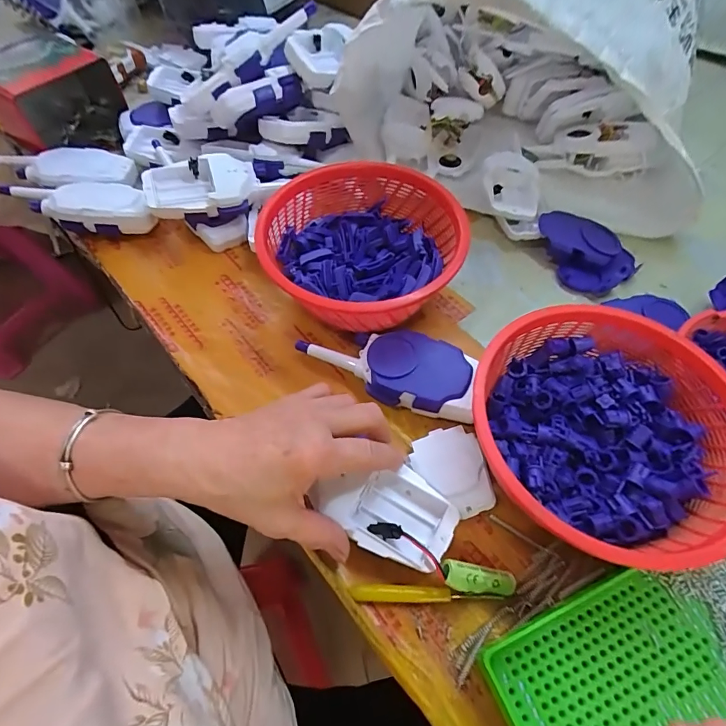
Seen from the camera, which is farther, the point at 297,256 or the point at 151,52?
the point at 151,52

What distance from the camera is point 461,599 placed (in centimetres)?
29.2

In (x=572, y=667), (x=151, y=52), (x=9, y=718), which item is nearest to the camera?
(x=9, y=718)

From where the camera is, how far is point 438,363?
349 millimetres

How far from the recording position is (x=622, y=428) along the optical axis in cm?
30.9

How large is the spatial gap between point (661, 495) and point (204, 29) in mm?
653

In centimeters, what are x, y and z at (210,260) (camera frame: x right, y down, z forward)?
(-16.4, -11.1, 45.5)

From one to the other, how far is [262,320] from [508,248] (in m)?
0.28

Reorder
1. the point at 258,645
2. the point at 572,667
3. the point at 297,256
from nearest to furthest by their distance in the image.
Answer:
the point at 572,667 → the point at 258,645 → the point at 297,256

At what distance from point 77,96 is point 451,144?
50.5 centimetres

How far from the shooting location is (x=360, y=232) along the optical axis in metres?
0.43

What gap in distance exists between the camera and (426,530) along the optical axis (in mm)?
302

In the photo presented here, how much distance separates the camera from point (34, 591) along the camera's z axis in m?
0.19

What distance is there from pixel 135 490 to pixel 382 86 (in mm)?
500

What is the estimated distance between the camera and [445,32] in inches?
22.04

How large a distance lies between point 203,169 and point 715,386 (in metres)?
0.48

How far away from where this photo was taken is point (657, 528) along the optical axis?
0.28 meters

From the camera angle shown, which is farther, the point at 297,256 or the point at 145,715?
the point at 297,256

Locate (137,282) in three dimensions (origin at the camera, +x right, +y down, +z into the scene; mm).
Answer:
(-229, -82, 429)

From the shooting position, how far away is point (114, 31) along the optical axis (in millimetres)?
672

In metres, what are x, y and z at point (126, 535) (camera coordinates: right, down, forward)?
(-0.176, 0.129, 0.314)

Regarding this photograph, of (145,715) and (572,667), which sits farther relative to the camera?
(572,667)

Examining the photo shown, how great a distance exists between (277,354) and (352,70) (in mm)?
292
